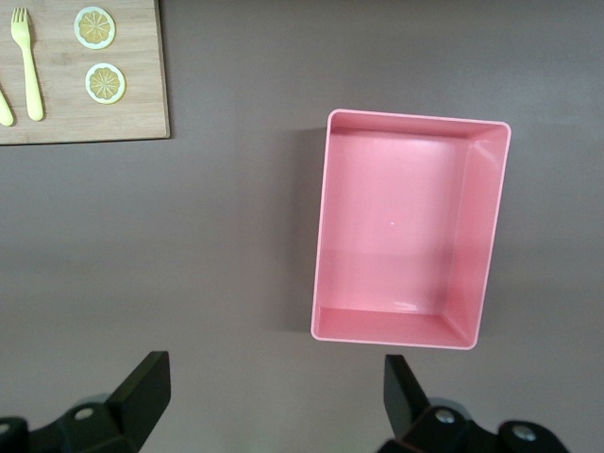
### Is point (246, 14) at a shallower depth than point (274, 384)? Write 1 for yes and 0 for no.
1

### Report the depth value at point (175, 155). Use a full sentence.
The depth of point (175, 155) is 58.0 cm.

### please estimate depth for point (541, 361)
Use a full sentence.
The z-distance from the camera to point (541, 361) is 63.2 cm.

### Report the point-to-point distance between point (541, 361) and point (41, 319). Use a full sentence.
Point (541, 361) and point (41, 319) sit about 87.5 cm from each other.

